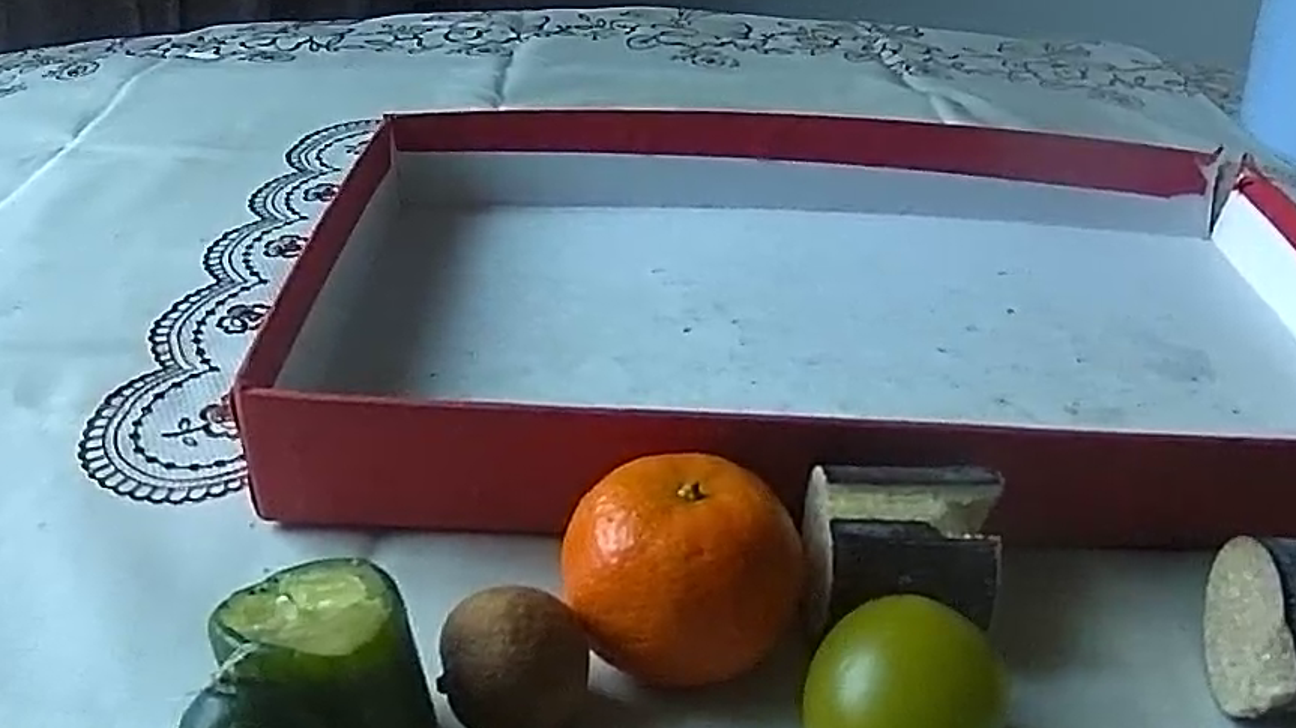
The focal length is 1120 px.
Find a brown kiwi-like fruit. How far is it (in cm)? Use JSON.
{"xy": [511, 644], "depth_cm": 18.1}
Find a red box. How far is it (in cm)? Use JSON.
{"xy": [520, 305], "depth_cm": 31.6}
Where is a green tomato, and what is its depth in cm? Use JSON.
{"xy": [903, 671], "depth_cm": 16.3}
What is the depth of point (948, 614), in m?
0.170
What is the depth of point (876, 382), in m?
0.280
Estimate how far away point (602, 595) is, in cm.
18.9
